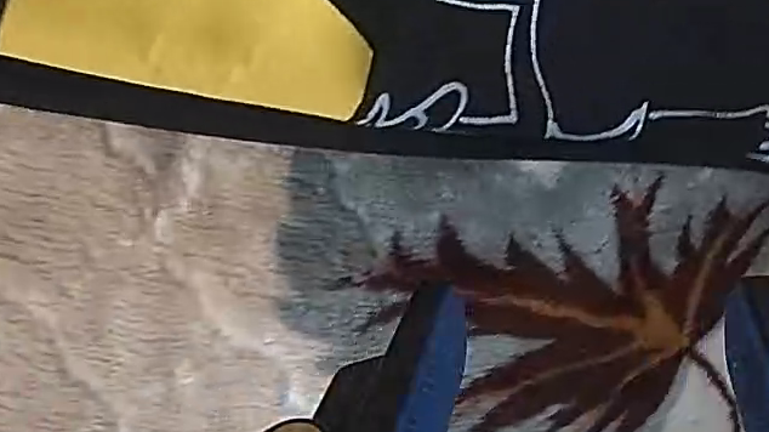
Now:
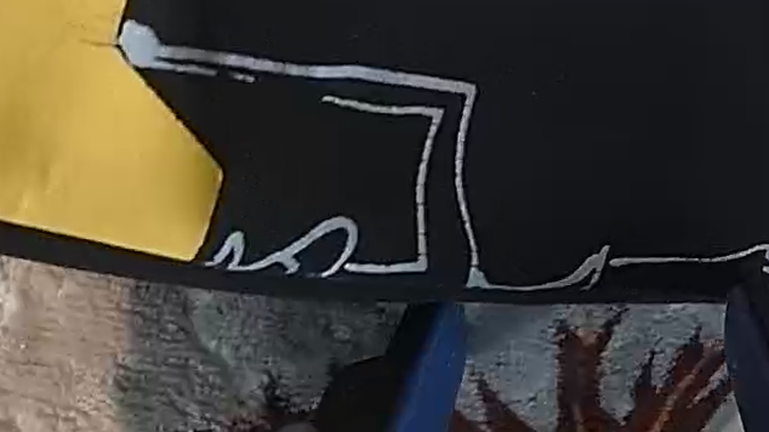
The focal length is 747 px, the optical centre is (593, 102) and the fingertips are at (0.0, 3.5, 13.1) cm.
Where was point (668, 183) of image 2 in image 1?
[680, 61]
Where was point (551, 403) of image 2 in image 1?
[613, 255]
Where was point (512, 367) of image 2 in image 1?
[582, 223]
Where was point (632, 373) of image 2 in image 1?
[675, 232]
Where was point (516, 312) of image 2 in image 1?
[583, 172]
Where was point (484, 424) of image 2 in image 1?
[562, 272]
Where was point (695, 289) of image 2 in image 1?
[718, 150]
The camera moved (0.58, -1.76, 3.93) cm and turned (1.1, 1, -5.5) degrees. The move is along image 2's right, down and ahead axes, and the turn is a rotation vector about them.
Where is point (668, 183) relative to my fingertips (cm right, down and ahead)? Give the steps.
In image 1: (680, 61)
Lens distortion: small
Corrected for the turn = (680, 61) rotated by (-1.1, -1, 5.5) degrees = (670, 83)
Disparity in y = 83 - 183 = -100 px
Pixels from centre = 83 - 102 = -19 px
Depth = (focal length * move down - pixels from centre * move ahead) / disparity = (747 * (-1.76) - (-19) * 3.93) / (-100) = (-1314.72 - (-74.67)) / (-100) = -1240.05 / (-100) = 12.4 cm
Right of the camera = (x - centre x) * depth / focal length = (668 - 593) * 12.4 / 747 = 1.2 cm
Down from the camera = (y - centre y) * depth / focal length = (183 - 102) * 12.4 / 747 = 1.3 cm
From the fingertips = (right, down, depth) - fingertips = (1.2, 1.3, 12.4) - (0.0, 3.5, 13.1) = (1.2, -2.2, -0.7) cm
Is that point where the fingertips would close? no
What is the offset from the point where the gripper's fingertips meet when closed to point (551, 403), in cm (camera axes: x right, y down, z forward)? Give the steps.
In image 1: (613, 255)
Lens distortion: too large to triangulate
Depth: about 13.3 cm
Right of the camera: about -0.8 cm
Down from the camera: about 5.7 cm
From the fingertips = (right, down, depth) - fingertips = (-0.8, 5.7, 13.3) - (0.0, 3.5, 13.1) = (-0.8, 2.2, 0.2) cm
Is that point where the fingertips would close? no
